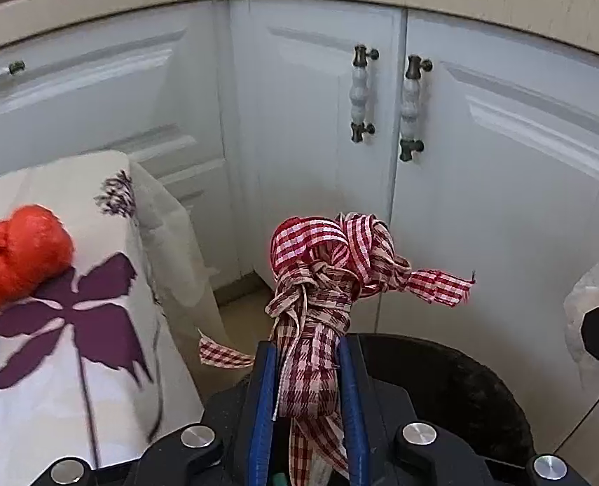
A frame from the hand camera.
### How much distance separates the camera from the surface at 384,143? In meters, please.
0.494 metres

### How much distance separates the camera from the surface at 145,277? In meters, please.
0.288 metres

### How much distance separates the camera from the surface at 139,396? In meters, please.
0.174 metres

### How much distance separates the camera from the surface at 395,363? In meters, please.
0.418 metres

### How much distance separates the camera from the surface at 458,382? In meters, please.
0.385 metres

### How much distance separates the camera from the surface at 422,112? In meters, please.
0.431 metres

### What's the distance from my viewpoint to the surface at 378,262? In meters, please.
0.127 metres

